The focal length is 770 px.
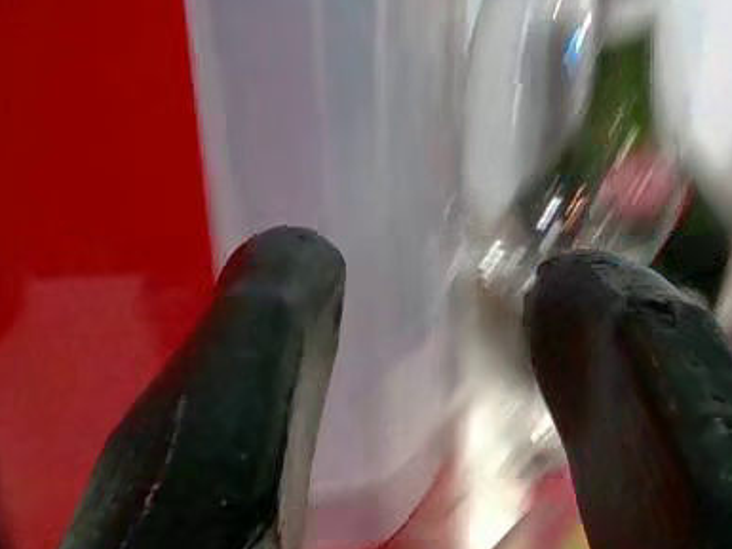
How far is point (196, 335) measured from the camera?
7.6 centimetres

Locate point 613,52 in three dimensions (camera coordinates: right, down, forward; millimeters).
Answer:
(101, -91, 304)

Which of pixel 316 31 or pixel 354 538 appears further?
pixel 354 538

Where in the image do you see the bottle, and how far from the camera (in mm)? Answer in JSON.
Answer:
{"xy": [626, 113], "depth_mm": 310}

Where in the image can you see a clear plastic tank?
(322, 92)

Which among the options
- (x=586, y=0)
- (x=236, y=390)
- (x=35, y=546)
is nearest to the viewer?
(x=236, y=390)

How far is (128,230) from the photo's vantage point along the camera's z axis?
0.546ft

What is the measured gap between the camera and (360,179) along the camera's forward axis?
18.4cm

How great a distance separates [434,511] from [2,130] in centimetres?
17.4

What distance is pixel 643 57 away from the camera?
30.6 cm

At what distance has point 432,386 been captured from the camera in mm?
236

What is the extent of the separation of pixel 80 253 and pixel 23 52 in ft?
0.144

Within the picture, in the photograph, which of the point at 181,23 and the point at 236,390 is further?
the point at 181,23

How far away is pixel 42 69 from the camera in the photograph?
0.150 meters

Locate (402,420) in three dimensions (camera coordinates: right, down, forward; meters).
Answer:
(0.010, 0.041, 0.223)

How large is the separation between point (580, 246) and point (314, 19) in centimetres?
18.1

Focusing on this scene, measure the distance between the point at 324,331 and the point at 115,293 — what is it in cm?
9.8

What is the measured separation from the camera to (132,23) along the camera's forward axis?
149 millimetres

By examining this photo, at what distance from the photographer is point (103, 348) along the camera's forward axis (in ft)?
0.584
